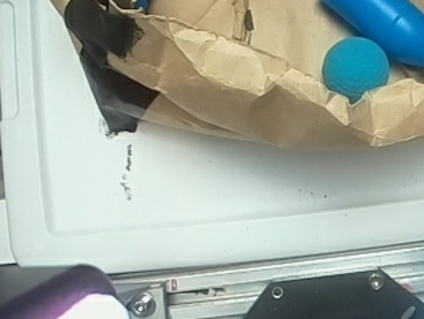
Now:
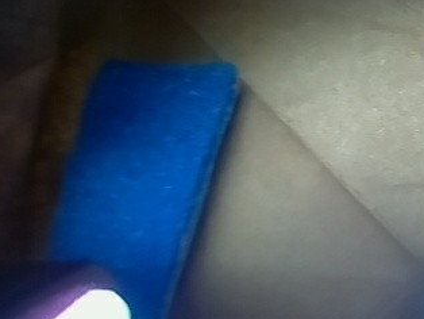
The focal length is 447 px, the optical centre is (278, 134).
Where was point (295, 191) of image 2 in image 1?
out of view
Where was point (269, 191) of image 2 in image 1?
out of view
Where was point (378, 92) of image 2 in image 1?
out of view
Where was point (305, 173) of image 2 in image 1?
out of view
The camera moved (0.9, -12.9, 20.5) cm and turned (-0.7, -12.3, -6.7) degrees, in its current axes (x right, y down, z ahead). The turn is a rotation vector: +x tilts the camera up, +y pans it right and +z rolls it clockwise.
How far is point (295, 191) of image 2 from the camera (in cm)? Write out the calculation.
Match in image 1: out of view, so can't triangulate
Depth ≈ 10.1 cm
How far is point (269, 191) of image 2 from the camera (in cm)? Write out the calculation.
Match in image 1: out of view, so can't triangulate
Depth ≈ 10.3 cm
